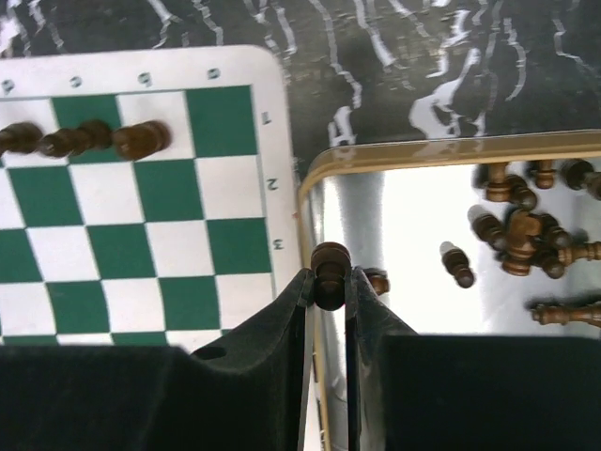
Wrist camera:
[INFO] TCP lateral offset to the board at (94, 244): left 14.9 centimetres
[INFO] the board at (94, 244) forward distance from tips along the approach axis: 7.2 centimetres
